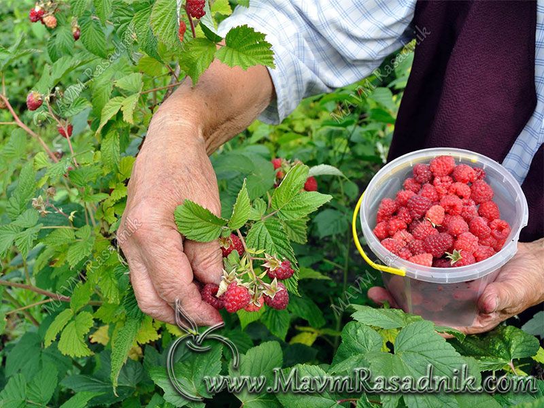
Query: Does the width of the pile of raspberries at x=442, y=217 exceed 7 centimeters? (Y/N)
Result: Y
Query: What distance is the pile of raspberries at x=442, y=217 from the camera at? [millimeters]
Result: 673
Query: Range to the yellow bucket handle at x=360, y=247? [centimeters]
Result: 66.9
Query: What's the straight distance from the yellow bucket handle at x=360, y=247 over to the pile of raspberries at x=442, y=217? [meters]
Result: 0.072
